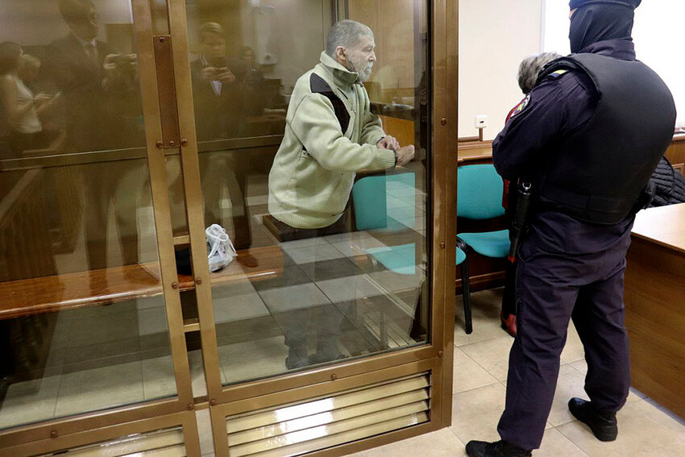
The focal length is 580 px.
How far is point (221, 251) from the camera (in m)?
1.844
